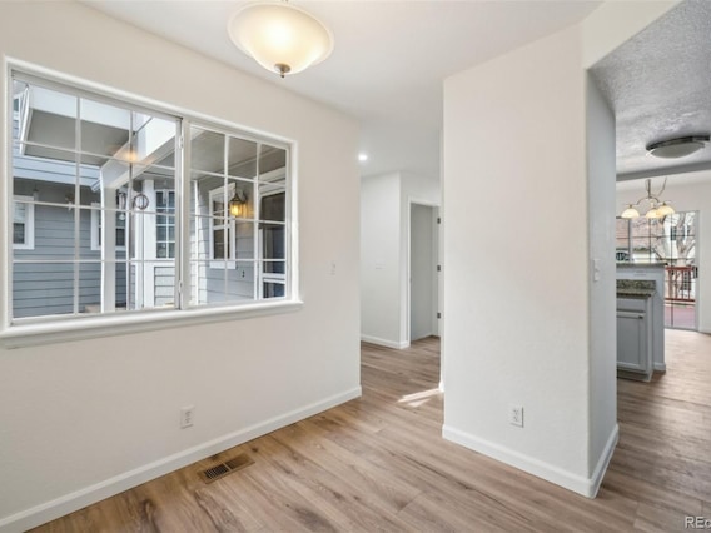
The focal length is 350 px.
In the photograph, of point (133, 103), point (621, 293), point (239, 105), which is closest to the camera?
point (133, 103)

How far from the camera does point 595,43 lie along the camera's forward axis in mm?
1826

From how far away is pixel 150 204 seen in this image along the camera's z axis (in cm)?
232

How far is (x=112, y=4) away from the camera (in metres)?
1.89

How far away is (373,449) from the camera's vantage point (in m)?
2.41

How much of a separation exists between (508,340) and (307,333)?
1547mm

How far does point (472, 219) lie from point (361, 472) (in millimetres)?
1775

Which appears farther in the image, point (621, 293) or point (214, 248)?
point (621, 293)

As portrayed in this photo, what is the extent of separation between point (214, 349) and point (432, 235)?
13.9 feet

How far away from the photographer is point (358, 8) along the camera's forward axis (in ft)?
6.06

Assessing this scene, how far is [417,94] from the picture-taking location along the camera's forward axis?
280 cm

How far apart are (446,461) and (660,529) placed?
3.50 feet

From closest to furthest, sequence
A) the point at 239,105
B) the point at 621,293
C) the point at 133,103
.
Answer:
the point at 133,103 → the point at 239,105 → the point at 621,293

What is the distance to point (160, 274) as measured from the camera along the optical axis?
232 centimetres

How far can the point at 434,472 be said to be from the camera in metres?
2.15

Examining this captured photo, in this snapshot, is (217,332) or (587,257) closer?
(587,257)

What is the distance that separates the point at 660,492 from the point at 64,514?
316cm

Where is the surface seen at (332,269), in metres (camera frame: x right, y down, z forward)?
(-0.20, 0.03, 3.10)

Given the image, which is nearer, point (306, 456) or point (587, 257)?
point (587, 257)

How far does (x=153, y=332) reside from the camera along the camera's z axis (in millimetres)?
2135

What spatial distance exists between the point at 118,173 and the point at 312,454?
216 cm

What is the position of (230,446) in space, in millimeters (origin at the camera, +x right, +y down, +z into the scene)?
(-851, 1235, 2454)

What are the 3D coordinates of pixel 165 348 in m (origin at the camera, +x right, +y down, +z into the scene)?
(-1.15, 0.50, 2.18)
